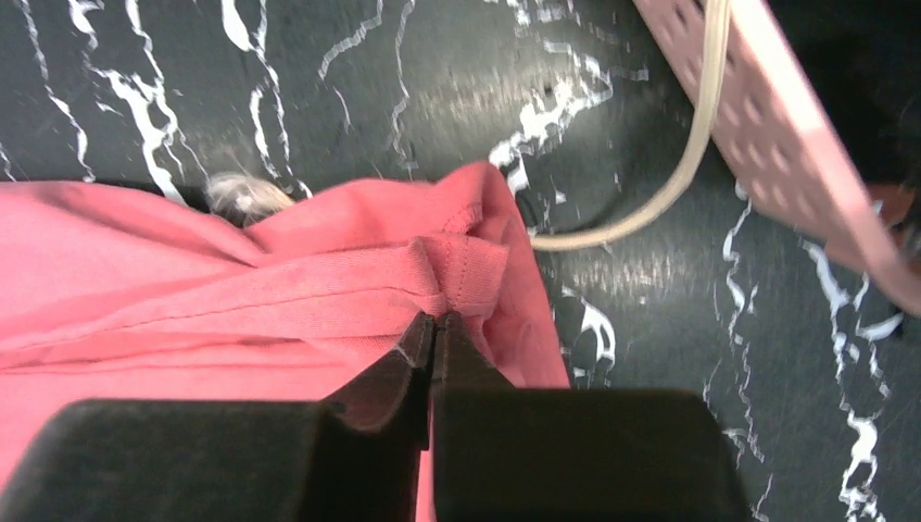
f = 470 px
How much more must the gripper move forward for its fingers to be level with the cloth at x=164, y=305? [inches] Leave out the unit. 1.2
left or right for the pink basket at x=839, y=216 right
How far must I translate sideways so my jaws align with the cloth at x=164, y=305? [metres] left 0.113
